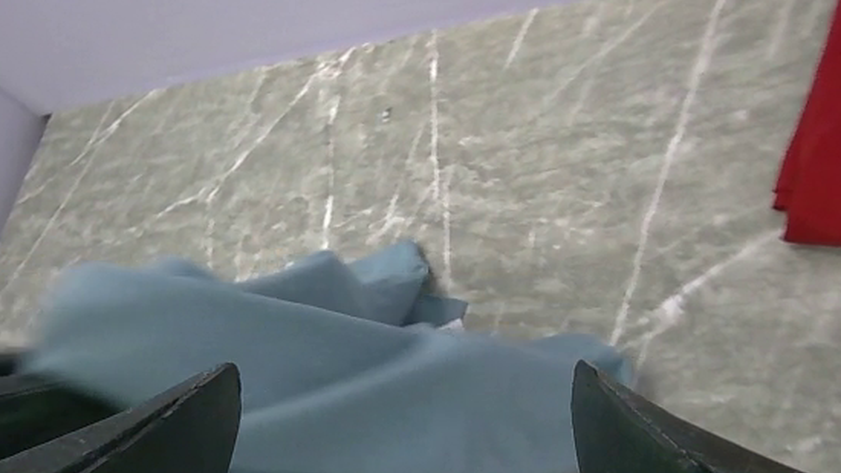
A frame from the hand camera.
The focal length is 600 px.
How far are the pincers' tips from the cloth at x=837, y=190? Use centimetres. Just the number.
30.8
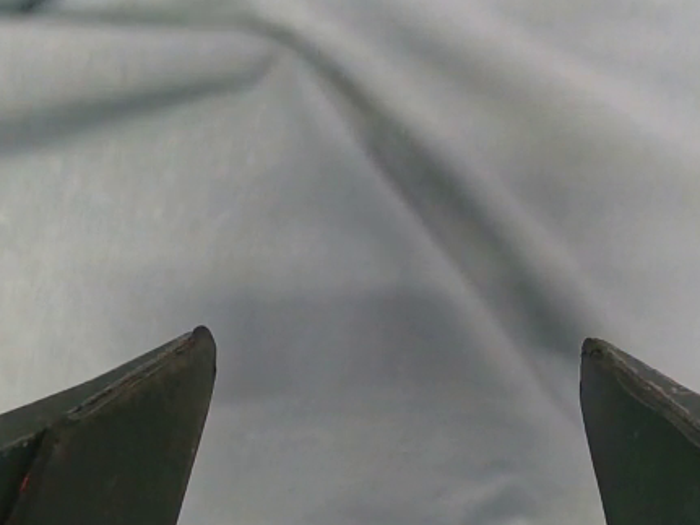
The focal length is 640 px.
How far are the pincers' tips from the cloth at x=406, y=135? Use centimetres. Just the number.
7.4
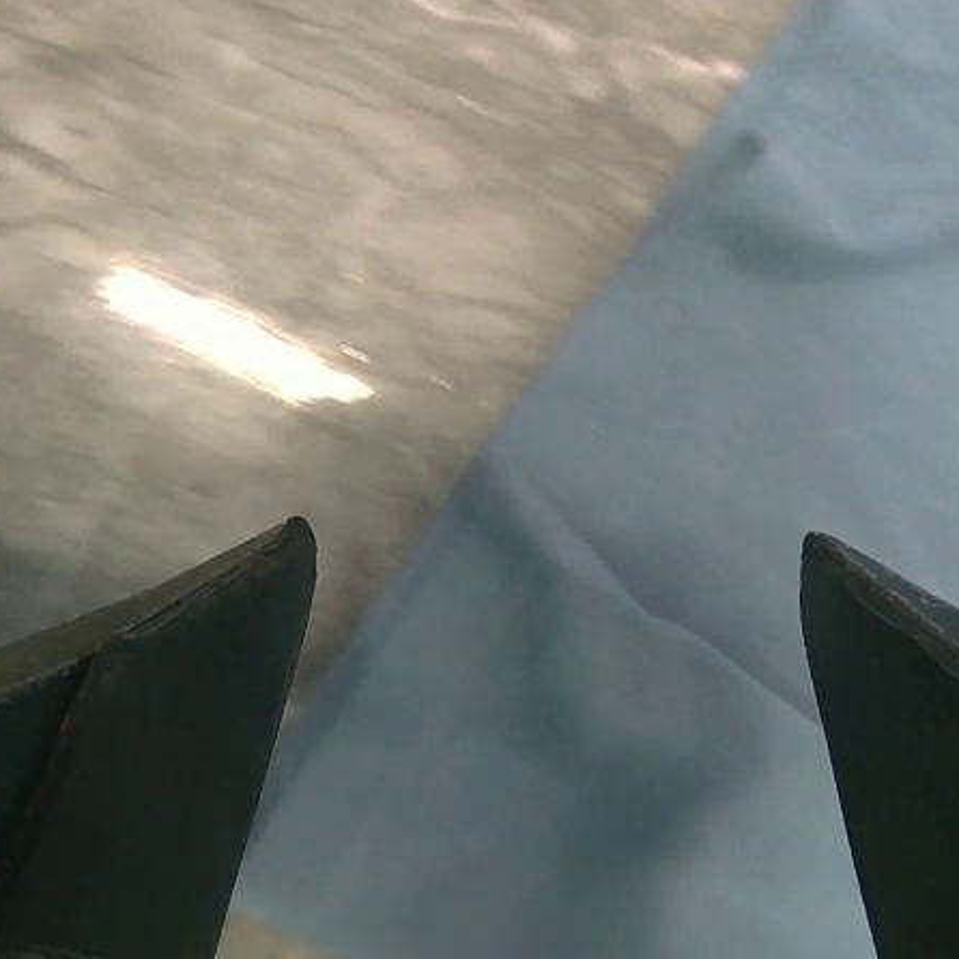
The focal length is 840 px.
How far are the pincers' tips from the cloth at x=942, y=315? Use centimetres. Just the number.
15.6
